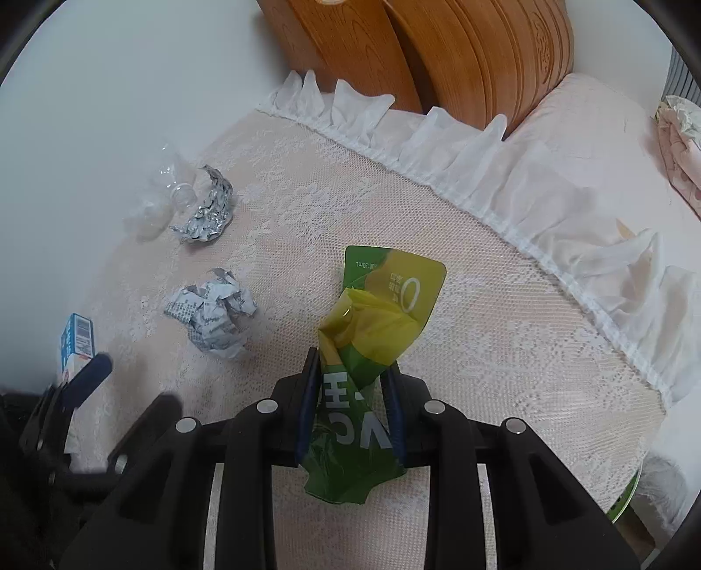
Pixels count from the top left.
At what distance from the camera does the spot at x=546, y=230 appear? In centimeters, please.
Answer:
14 centimeters or so.
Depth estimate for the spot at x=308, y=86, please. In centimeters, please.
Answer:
Close to 27 centimeters.
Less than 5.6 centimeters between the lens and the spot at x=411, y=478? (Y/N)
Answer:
N.
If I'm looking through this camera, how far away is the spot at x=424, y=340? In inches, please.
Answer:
About 6 inches from the camera.
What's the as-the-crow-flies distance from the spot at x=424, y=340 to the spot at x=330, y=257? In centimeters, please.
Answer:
8 centimeters
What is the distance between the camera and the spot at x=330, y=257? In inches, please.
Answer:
I'd say 7 inches.
